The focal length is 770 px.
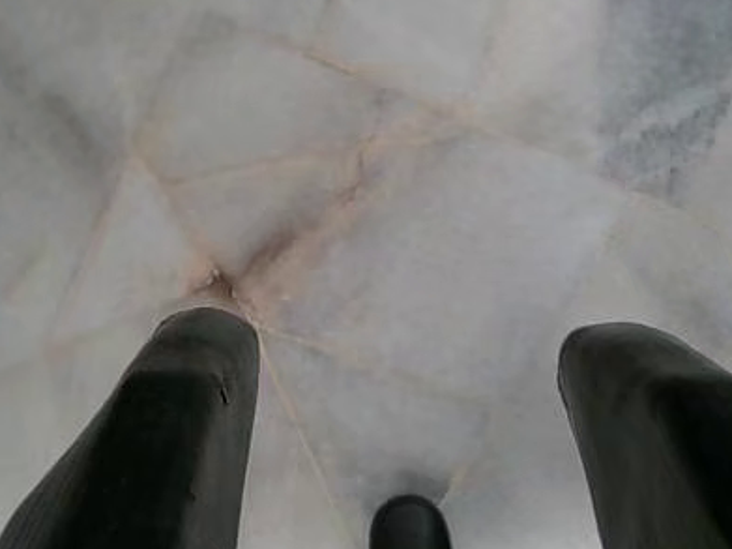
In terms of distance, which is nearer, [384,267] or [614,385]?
[614,385]

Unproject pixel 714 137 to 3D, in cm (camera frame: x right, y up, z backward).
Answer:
(30.7, 12.0, -67.4)

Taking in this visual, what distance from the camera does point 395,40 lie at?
68.1cm

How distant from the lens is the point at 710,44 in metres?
0.68

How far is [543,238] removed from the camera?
0.66m

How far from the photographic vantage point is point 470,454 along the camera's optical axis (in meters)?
0.64

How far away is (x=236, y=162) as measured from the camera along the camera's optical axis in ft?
2.20

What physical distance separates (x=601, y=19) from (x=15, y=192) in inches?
21.20

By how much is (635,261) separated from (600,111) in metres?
0.14

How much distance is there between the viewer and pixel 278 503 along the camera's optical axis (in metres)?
0.64

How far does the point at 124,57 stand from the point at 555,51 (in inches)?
15.01

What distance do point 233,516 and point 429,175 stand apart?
60.6cm

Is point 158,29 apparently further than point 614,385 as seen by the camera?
Yes

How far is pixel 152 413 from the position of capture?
0.07m

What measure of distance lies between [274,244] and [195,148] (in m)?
0.11

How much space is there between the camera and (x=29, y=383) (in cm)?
65.1

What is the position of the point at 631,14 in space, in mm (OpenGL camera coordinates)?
(237, 231, -684)

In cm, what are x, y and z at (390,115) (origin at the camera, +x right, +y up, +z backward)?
(2.2, 13.9, -67.4)

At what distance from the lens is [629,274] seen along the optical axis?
26.06 inches

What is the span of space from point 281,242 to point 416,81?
0.605ft

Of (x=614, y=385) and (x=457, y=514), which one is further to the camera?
(x=457, y=514)
